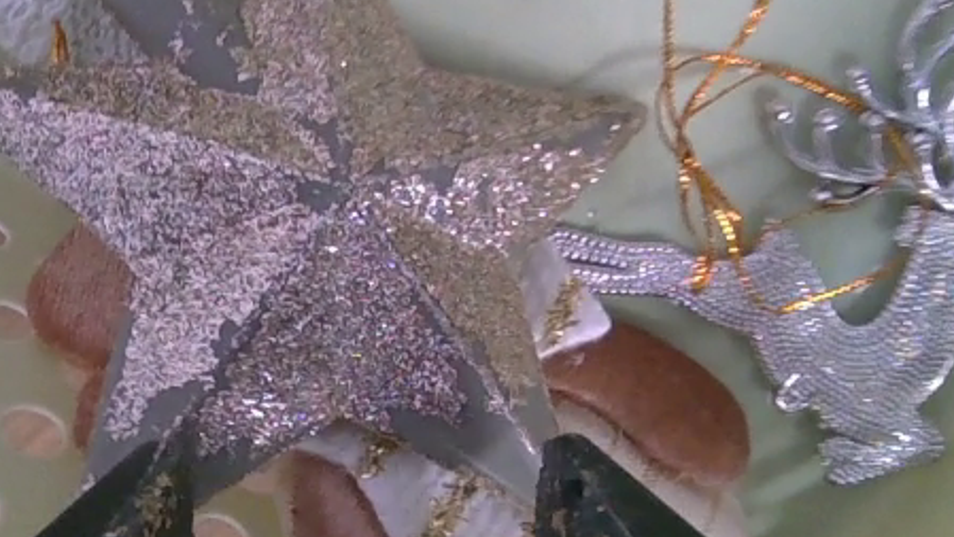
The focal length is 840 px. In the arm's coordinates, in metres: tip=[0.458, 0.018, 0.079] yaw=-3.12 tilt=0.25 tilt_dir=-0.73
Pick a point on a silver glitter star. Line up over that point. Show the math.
Silver glitter star: at (315, 230)
Where the gripper would land: (382, 431)
Gap right in the picture ≈ -0.008 m
Gap up in the picture ≈ 0.026 m
Picture right, in the arm's axes = (cos(yaw), sin(yaw)) = (cos(-3.12), sin(-3.12)) = (-1.000, -0.022)
Picture up, in the arm's axes = (-sin(yaw), cos(yaw)) = (0.022, -1.000)
Move = gap right · picture right + gap up · picture up = -0.008 · (-1.000, -0.022) + 0.026 · (0.022, -1.000) = (0.009, -0.026) m
Goal = tip + move = (0.458, 0.018) + (0.009, -0.026) = (0.467, -0.008) m
Length of the move = √(0.009² + (-0.026)²) = 0.028 m
Lined up to begin with (within 0.02 m)? 0.028 ≥ 0.02, so no
